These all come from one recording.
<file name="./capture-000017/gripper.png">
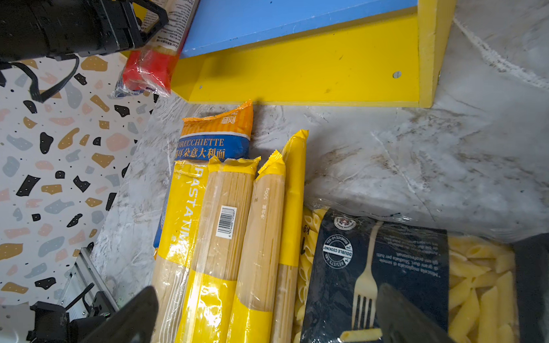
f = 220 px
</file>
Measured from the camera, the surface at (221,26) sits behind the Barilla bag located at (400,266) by 102 mm.
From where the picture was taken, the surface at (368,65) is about 306 mm away.
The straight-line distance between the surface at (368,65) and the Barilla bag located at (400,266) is 241 mm.
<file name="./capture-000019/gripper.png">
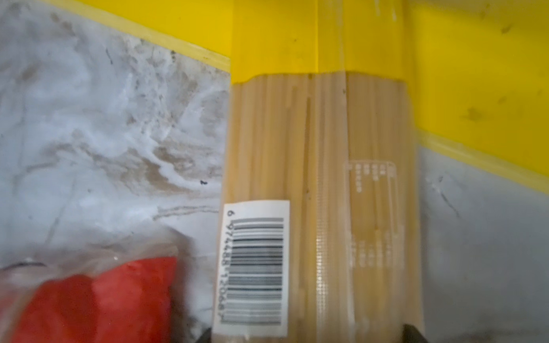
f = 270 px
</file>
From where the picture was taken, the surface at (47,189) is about 149 mm away.
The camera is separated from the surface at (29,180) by 153 mm.
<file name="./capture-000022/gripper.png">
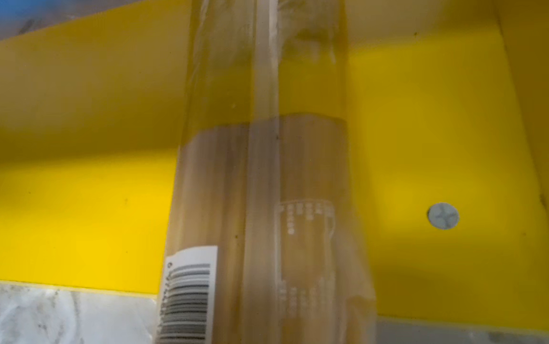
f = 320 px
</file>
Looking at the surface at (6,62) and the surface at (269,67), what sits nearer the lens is the surface at (269,67).
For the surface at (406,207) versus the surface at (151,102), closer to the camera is the surface at (406,207).
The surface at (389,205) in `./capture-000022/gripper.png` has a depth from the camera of 133 mm.
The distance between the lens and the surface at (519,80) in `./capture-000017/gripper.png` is 227 mm.
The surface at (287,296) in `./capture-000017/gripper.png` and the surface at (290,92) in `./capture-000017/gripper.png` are 282 mm apart.
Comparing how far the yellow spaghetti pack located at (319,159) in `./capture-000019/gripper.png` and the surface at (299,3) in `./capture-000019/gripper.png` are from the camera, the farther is the surface at (299,3) in `./capture-000019/gripper.png`.
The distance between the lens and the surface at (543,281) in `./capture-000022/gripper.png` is 114 mm.
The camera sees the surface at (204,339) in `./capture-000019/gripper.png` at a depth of 86 mm.
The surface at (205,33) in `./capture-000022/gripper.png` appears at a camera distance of 158 mm.
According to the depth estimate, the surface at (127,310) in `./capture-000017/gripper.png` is 75 mm from the camera.
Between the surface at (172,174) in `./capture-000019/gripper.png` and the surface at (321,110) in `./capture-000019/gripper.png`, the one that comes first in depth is the surface at (321,110) in `./capture-000019/gripper.png`.
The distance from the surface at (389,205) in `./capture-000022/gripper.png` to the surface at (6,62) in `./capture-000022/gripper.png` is 308 mm.
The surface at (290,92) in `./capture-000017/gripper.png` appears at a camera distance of 369 mm.
